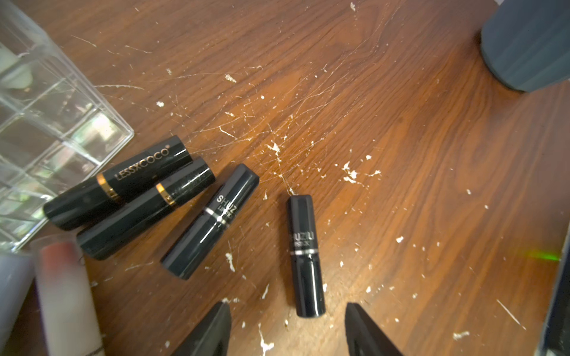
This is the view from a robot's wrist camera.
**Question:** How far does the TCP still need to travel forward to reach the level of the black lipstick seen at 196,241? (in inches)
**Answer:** 1.3

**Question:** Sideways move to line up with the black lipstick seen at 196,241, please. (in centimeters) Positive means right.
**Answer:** -5.4

